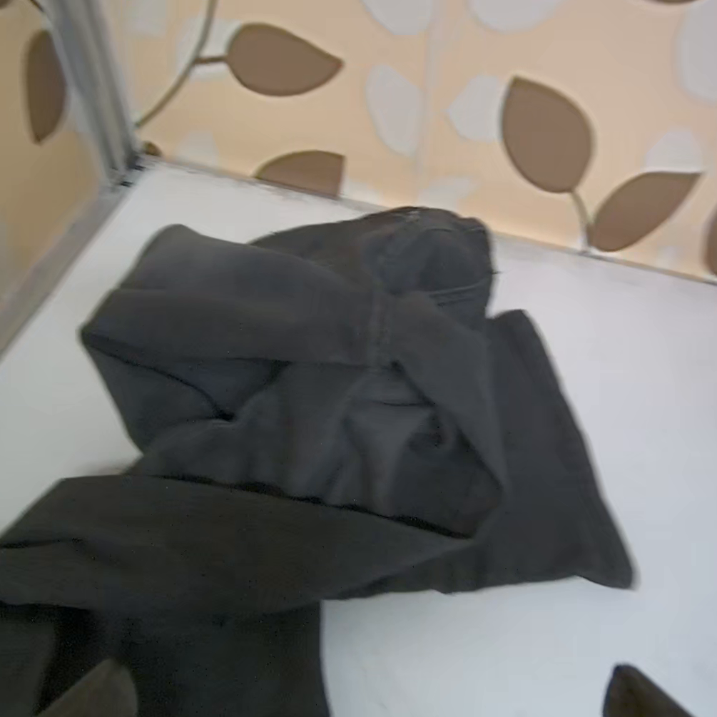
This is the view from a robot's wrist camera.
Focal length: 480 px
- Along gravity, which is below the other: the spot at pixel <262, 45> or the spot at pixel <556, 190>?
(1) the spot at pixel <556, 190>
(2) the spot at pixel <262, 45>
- 1
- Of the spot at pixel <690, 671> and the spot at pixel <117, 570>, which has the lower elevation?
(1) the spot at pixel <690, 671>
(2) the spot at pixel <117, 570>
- 1
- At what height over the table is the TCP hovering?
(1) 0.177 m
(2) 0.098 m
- 1
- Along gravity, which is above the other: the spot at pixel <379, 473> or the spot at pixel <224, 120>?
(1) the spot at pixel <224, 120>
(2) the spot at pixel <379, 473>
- 2
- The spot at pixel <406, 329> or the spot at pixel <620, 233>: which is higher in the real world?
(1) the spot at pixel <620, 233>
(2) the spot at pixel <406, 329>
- 2
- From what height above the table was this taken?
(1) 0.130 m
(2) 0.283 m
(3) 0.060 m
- 2
